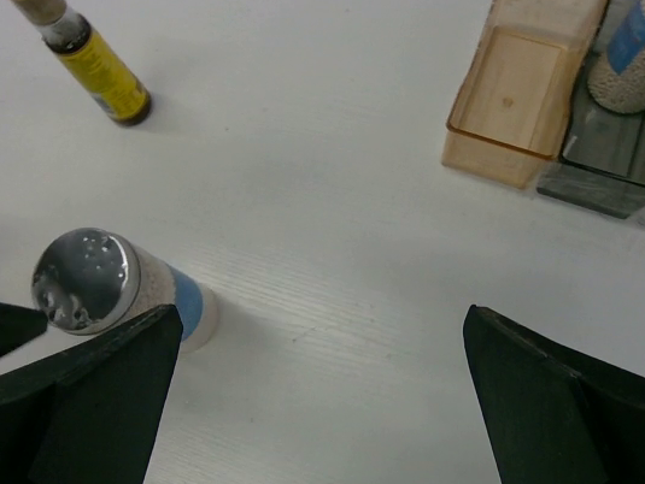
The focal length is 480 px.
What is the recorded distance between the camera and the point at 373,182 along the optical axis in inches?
15.99

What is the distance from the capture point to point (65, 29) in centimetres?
33.9

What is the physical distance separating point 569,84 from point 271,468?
0.379 meters

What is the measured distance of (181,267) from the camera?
0.401 m

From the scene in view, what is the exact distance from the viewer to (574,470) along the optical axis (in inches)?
3.22

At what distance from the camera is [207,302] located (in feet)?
1.205

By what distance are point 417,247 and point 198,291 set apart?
0.576 ft

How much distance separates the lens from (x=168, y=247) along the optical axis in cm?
40.7

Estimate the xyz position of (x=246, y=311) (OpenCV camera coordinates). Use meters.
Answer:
(-0.062, 0.056, 0.384)

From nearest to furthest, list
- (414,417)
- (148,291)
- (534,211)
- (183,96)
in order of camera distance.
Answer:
(148,291), (414,417), (534,211), (183,96)

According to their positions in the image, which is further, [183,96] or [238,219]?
[183,96]

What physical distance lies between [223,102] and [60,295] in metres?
0.257

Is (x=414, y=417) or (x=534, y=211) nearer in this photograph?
(x=414, y=417)

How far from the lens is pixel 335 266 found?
0.388 meters

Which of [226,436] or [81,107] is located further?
[81,107]

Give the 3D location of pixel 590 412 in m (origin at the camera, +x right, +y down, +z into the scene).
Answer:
(0.044, 0.028, 0.077)

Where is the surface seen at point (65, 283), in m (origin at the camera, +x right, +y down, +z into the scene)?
(-0.135, 0.022, 0.247)

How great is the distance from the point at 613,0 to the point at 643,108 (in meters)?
0.090

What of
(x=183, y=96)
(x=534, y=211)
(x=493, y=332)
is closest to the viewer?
(x=493, y=332)

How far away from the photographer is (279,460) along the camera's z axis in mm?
349

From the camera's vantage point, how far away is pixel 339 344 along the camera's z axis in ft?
1.212

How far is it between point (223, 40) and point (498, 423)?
44.7cm

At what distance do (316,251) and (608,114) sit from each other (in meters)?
0.272
